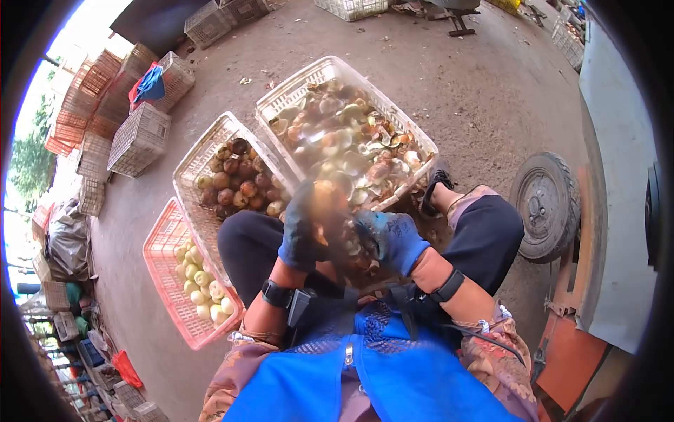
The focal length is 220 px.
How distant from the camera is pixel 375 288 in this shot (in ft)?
2.423

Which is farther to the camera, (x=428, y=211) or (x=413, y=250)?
(x=428, y=211)

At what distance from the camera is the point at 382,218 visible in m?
0.329

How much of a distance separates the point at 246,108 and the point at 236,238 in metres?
0.855

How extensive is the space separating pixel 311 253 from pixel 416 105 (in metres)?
0.777

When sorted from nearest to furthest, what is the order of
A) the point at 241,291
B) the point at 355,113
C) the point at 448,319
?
the point at 448,319 → the point at 241,291 → the point at 355,113

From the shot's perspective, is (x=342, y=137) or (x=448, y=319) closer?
(x=448, y=319)

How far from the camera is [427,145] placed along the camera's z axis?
20.09 inches

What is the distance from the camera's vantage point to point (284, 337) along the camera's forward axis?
1.147 ft

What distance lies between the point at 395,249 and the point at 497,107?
0.936 metres

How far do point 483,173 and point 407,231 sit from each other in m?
0.642

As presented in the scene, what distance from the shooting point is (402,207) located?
0.752 m

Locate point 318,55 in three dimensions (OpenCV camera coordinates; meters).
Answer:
(-0.078, -0.835, 0.899)

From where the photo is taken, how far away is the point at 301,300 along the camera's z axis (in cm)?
31.0

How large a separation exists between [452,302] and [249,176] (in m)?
0.751

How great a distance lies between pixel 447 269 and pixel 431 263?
3.2cm

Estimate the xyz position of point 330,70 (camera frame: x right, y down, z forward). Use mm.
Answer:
(-10, -530, 662)

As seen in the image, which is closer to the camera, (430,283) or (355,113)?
(430,283)

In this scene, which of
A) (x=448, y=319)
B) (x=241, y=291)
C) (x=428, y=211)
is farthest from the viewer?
(x=428, y=211)

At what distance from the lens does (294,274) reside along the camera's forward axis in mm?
335

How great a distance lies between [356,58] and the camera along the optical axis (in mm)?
852

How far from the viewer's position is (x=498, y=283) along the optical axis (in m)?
0.312

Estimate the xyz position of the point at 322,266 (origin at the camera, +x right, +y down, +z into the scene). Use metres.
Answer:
(-0.033, 0.153, 0.638)
